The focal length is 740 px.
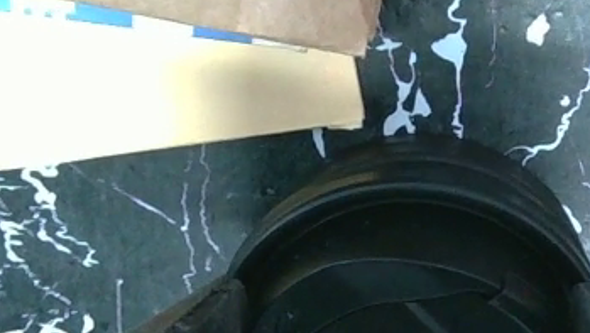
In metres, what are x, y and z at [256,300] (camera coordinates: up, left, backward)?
(-0.026, 0.007, -0.148)

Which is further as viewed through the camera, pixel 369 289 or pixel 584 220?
pixel 584 220

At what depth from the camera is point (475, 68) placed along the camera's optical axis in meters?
0.17

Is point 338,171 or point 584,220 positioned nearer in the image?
point 338,171

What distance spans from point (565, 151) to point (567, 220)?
0.02 metres

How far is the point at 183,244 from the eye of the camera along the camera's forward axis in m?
0.20

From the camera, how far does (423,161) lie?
15.1cm

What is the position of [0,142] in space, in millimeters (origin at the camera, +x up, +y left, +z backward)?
(5, 70, -198)

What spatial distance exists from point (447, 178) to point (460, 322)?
0.093 feet

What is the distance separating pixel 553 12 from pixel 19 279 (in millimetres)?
157

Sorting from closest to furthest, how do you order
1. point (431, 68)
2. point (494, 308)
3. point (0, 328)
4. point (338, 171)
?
point (494, 308), point (338, 171), point (431, 68), point (0, 328)

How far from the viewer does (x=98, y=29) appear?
0.18 m

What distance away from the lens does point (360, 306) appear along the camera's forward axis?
0.449 feet

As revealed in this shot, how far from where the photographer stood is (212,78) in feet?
0.60

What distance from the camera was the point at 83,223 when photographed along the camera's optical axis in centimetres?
20.6

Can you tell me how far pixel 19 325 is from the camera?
0.22 m

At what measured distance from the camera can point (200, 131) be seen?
18.7 centimetres

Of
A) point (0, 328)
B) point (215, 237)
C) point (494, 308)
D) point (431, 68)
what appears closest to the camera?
point (494, 308)

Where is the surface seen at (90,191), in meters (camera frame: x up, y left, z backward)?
(-0.007, 0.051, -0.203)

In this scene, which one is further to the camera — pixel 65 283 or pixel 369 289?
pixel 65 283

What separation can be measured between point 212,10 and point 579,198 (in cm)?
10.5

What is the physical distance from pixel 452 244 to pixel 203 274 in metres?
0.09
